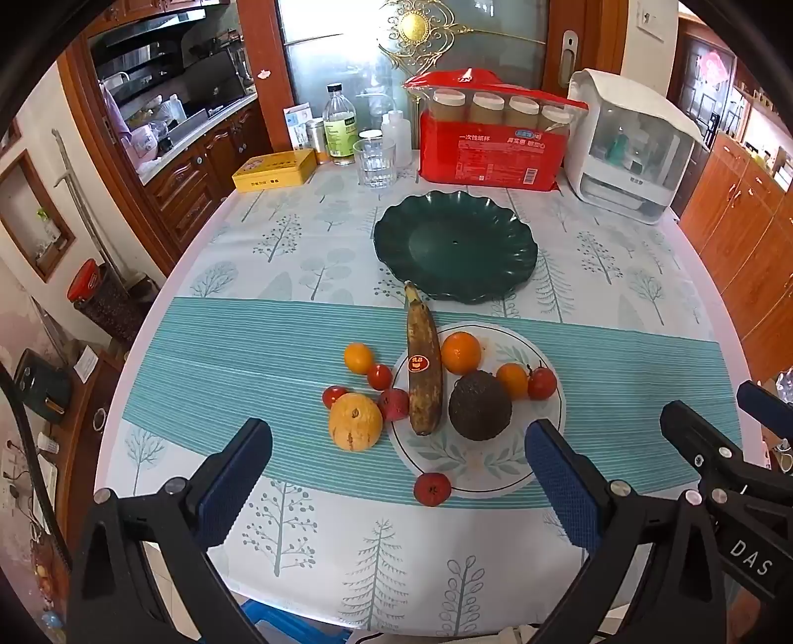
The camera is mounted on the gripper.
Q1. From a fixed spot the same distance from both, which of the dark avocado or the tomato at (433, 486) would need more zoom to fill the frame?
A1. The tomato

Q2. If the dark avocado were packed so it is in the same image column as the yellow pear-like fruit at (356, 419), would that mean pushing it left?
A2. Yes

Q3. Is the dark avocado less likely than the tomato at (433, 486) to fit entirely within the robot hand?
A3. Yes

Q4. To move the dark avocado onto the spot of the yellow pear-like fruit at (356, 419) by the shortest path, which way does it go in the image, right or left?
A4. Left

